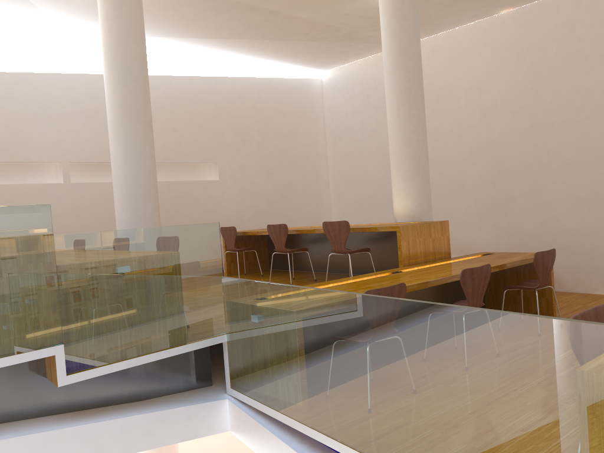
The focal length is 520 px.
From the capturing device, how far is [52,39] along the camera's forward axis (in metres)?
6.50

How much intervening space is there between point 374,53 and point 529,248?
12.5ft

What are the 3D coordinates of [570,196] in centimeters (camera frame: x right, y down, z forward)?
(313, -35, 609)

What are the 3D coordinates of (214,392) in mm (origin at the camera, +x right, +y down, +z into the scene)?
(-614, 1164, 3667)

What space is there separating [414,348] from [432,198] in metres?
5.67

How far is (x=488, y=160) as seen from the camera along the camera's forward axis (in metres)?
6.86

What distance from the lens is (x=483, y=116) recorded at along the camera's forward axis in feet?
22.5

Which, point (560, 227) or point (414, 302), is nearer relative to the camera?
point (414, 302)

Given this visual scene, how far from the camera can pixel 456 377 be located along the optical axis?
2.00 m

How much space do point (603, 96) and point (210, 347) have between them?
4943mm

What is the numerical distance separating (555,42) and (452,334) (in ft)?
17.7

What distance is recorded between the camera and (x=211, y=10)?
6.10 m

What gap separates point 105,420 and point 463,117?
5872 millimetres

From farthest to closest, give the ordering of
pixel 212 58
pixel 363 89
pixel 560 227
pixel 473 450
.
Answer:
1. pixel 363 89
2. pixel 212 58
3. pixel 560 227
4. pixel 473 450

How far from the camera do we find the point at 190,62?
25.3ft

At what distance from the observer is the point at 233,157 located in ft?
26.2

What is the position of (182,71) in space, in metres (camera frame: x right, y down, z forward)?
(-1.74, -2.26, 7.63)

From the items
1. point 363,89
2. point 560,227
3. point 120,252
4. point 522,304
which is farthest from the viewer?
point 363,89

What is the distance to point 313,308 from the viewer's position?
273 cm

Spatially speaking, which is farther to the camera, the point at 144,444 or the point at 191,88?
the point at 191,88

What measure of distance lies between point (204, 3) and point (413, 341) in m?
5.04

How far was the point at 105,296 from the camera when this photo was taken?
3.03 meters

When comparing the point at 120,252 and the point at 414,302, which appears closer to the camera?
the point at 414,302
